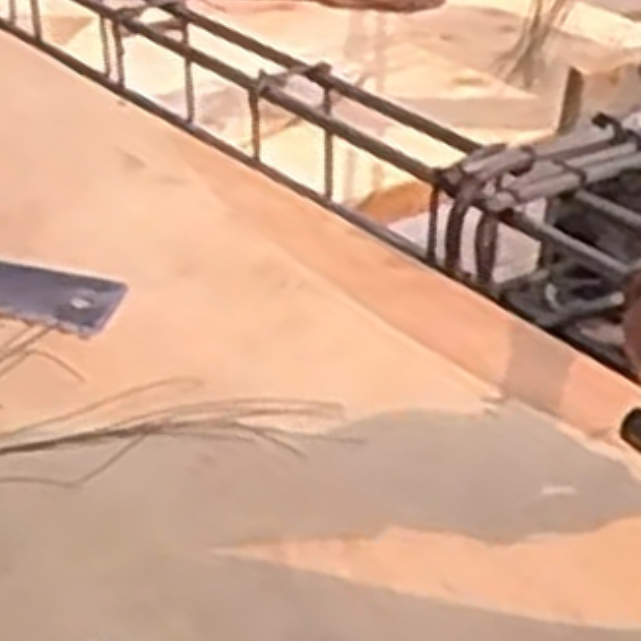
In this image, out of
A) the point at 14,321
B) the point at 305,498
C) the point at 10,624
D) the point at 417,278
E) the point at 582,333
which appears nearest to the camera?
the point at 10,624

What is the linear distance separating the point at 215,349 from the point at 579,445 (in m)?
0.187

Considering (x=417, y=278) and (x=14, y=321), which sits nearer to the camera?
(x=14, y=321)

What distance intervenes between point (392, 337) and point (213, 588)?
23.1 centimetres

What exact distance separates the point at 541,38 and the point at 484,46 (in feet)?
1.100

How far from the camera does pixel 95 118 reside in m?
1.035

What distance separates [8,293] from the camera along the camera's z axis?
792 mm

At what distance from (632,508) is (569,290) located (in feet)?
1.037

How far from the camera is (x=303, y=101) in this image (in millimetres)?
1027

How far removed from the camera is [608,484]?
70.9cm

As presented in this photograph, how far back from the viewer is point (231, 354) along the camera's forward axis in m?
0.773

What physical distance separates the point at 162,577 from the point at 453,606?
120 mm

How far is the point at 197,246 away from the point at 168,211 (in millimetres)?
49

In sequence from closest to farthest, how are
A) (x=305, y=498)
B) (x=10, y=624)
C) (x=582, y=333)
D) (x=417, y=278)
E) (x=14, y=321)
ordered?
(x=10, y=624) → (x=305, y=498) → (x=14, y=321) → (x=417, y=278) → (x=582, y=333)

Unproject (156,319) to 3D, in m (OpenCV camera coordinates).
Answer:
(-0.088, -0.001, 0.802)

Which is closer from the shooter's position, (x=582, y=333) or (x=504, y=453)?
(x=504, y=453)

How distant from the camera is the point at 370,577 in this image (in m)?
0.639

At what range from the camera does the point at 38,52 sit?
1.134 meters

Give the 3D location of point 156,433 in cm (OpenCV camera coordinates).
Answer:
(-7.5, 5.1, 68.3)

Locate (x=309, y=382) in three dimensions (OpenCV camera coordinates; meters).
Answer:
(-0.006, 0.031, 0.756)

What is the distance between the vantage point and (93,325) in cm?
78.0

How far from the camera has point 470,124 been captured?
2.442m

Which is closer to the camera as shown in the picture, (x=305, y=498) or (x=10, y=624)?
(x=10, y=624)
